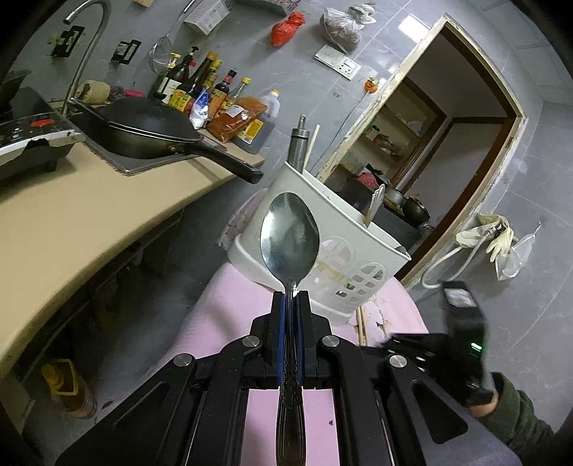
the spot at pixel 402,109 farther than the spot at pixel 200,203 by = 0.789 m
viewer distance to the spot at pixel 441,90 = 1.406 m
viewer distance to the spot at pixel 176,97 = 0.535 m
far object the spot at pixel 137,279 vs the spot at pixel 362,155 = the spot at pixel 362,155
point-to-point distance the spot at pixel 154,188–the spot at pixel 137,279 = 0.861 m
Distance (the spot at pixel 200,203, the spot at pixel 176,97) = 0.496 m
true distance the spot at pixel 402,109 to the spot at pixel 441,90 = 0.522 m
